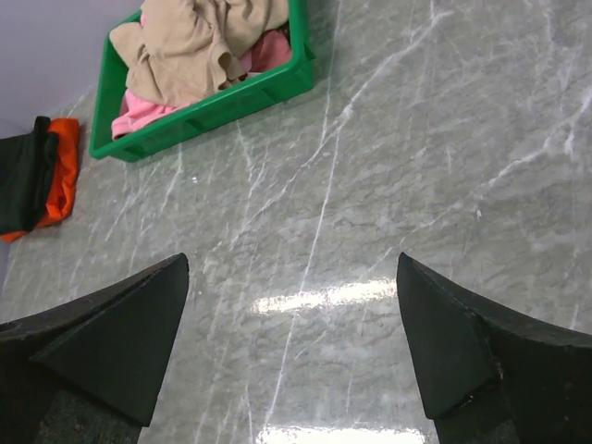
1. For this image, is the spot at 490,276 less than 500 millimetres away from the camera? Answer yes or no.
yes
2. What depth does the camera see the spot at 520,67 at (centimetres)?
That's 33.8 centimetres.
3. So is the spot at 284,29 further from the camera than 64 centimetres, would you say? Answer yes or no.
no
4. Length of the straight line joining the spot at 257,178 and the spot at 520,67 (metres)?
That's roughly 0.301 metres.
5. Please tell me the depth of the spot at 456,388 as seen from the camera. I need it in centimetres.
Maybe 9.0 centimetres.
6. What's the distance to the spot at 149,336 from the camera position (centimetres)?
Around 11.3 centimetres.
